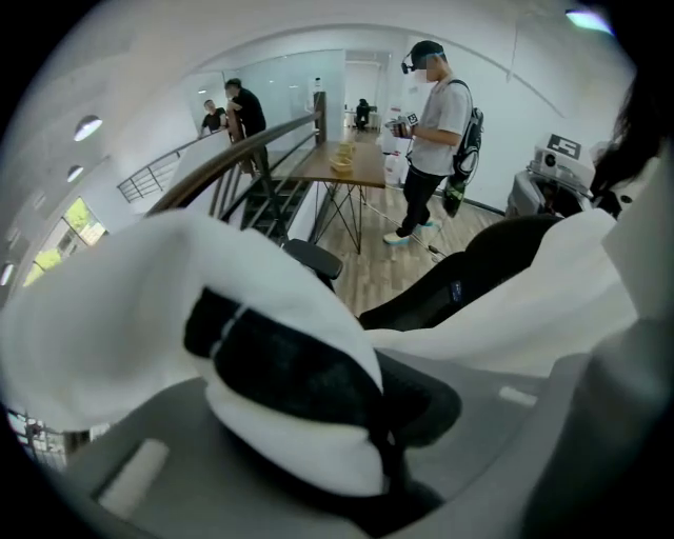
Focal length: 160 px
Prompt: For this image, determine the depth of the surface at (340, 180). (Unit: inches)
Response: 35.4 inches

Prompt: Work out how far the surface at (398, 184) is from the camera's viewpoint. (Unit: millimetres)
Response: 2217 millimetres

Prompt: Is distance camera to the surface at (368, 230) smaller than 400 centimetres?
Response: yes

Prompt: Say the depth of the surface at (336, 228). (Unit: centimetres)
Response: 173.6 centimetres

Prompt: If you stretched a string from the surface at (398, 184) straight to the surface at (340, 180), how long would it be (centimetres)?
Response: 178.4 centimetres

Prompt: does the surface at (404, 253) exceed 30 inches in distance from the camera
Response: yes

